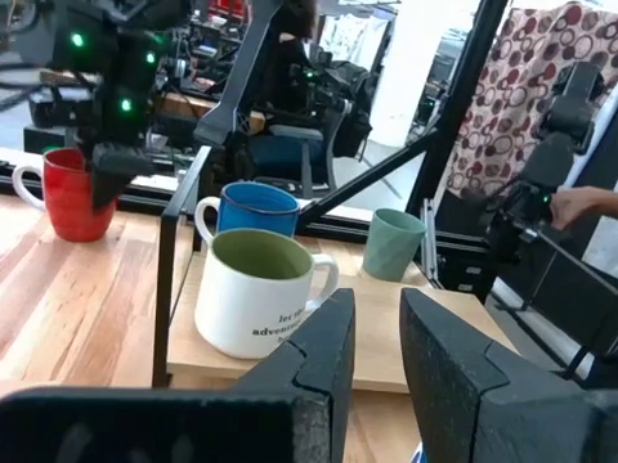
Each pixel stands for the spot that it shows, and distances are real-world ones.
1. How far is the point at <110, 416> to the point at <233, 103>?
67 cm.
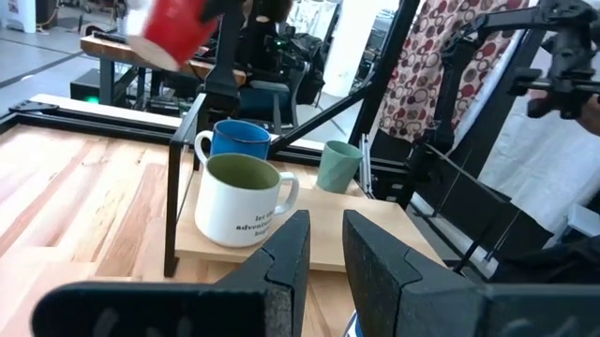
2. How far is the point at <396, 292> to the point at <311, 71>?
185 cm.
